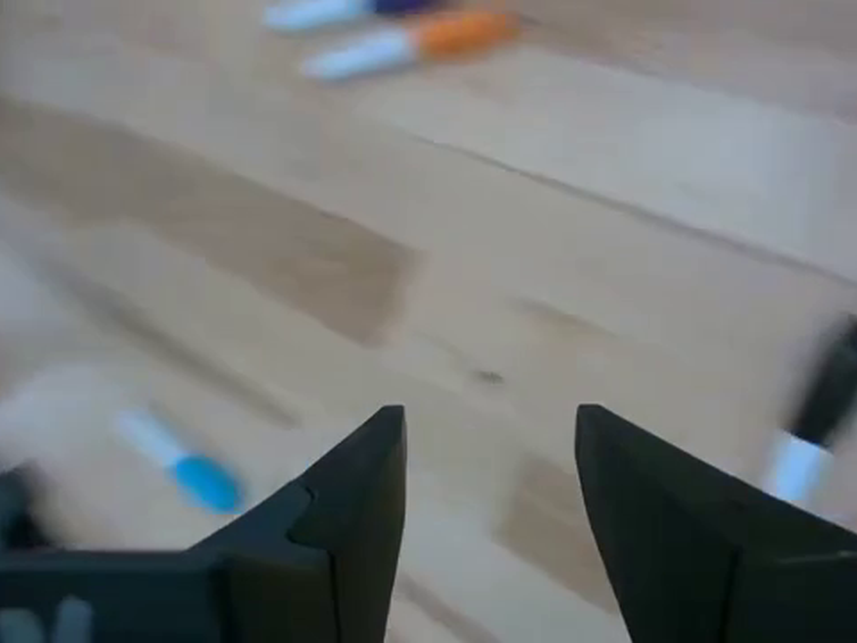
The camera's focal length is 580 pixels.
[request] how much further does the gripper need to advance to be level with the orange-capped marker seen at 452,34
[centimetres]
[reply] approximately 15.9 centimetres
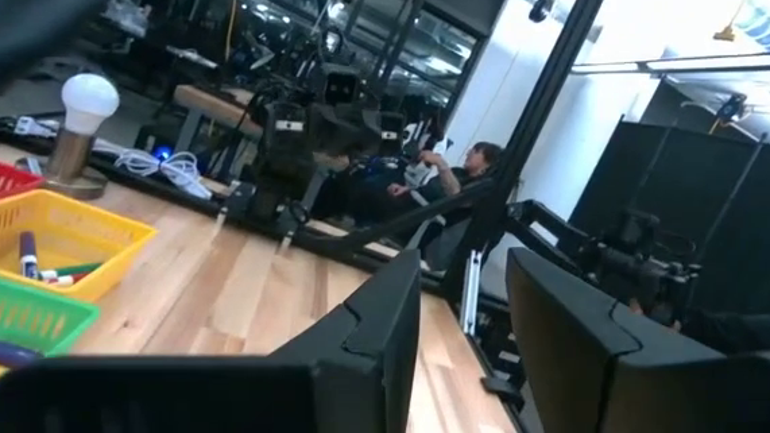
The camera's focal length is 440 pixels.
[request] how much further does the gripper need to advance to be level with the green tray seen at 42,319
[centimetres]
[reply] approximately 15.1 centimetres
